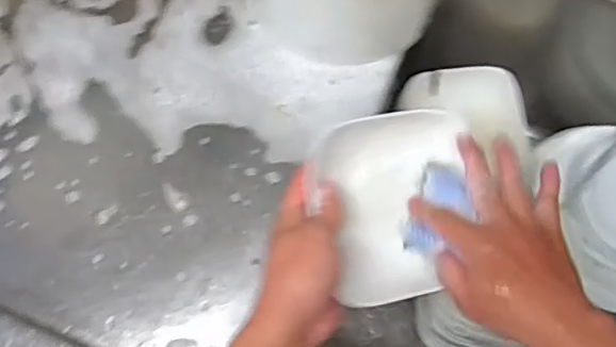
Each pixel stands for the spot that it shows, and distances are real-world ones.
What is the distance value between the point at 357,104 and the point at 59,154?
294mm

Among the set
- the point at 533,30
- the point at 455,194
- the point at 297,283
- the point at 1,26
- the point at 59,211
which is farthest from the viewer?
the point at 533,30

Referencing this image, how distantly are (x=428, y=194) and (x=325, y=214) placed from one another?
0.102 metres

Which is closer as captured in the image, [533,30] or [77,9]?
[77,9]

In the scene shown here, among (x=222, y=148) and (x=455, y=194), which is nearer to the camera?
(x=455, y=194)

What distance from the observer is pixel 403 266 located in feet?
1.761

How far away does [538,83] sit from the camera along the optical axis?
930 mm

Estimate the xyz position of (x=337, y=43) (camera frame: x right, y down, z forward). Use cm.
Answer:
(2.9, -12.8, 61.1)

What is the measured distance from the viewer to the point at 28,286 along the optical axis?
540mm

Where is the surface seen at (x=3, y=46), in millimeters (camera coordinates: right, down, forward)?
(-310, -130, 636)

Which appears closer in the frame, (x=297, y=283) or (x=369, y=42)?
(x=297, y=283)

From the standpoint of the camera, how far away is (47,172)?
0.591m

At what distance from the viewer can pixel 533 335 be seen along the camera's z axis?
0.440 metres

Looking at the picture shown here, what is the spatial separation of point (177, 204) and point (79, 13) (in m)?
0.241

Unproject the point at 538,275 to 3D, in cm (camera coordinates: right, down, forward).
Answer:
(16.7, 7.4, 45.1)

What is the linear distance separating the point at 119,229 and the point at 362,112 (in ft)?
0.854

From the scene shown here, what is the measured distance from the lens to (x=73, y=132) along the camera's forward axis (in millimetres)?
606

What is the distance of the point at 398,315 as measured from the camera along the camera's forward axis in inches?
33.86

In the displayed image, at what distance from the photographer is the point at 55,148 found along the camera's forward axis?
60.1 cm

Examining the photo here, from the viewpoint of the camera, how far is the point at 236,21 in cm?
65.0

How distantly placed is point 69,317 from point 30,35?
29.6cm

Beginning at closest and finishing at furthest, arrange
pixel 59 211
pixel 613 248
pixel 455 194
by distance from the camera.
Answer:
pixel 455 194 → pixel 59 211 → pixel 613 248

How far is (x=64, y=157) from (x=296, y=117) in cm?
22.6
